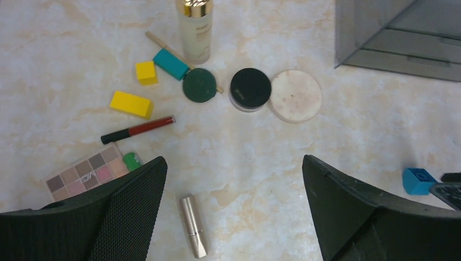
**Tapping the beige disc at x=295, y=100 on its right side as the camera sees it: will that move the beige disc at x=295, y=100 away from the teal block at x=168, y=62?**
No.

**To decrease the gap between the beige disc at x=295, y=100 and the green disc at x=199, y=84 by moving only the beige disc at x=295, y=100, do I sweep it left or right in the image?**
Left.

